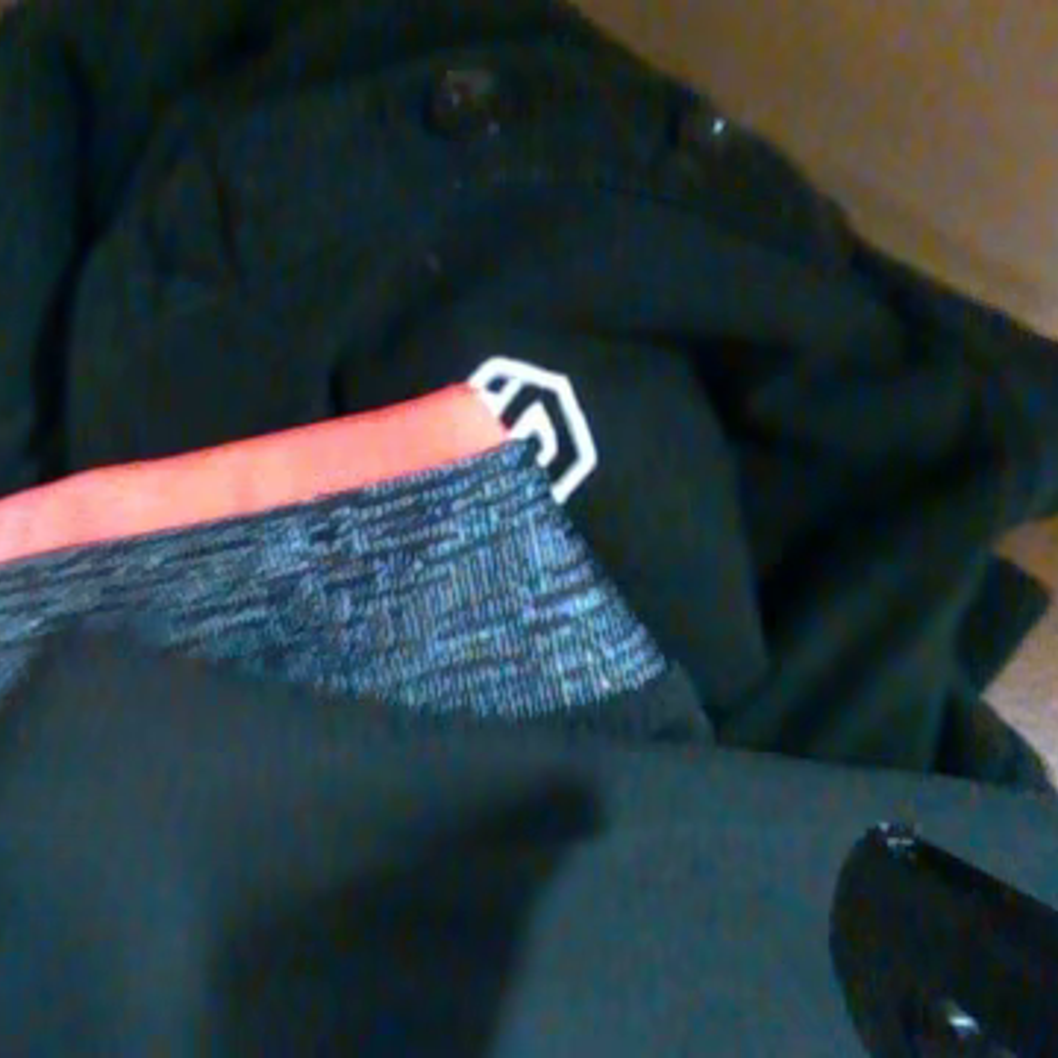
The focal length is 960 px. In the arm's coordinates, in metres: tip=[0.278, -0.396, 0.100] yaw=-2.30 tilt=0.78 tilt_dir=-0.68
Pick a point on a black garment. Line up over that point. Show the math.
Black garment: at (180, 224)
Where the gripper would land: (406, 875)
Offset right in the picture: about -0.033 m
Offset up in the picture: about 0.090 m
Picture right, in the arm's axes = (cos(yaw), sin(yaw)) = (cos(-2.30), sin(-2.30)) = (-0.666, -0.746)
Picture up, in the arm's axes = (-sin(yaw), cos(yaw)) = (0.746, -0.666)
Move = offset right * picture right + offset up * picture up = -0.033 * (-0.666, -0.746) + 0.090 * (0.746, -0.666) = (0.089, -0.035) m
Goal = tip + move = (0.278, -0.396) + (0.089, -0.035) = (0.367, -0.431) m
Length of the move = sqrt(0.089^2 + (-0.035)^2) = 0.096 m
Lined up before moving (within 0.02 m)? 0.096 >= 0.02, so no
